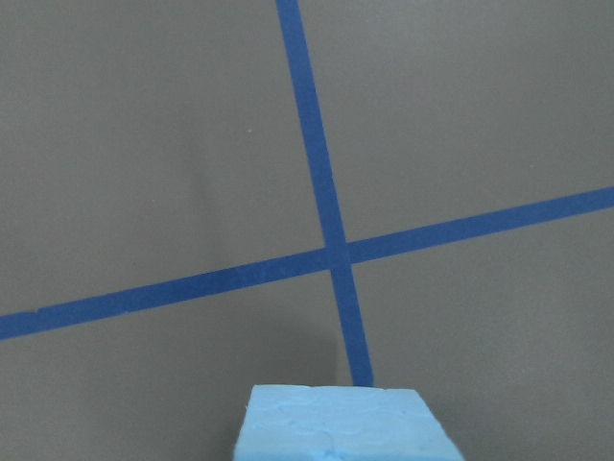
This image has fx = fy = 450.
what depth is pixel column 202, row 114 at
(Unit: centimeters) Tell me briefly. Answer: Close to 20.1 cm.
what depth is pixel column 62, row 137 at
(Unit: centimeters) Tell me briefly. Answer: Close to 19.4 cm.
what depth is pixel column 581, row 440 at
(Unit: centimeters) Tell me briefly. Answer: Close to 22.0 cm.
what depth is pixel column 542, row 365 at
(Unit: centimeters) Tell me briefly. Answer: Close to 21.8 cm.
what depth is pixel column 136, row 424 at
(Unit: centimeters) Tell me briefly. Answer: Close to 19.5 cm.
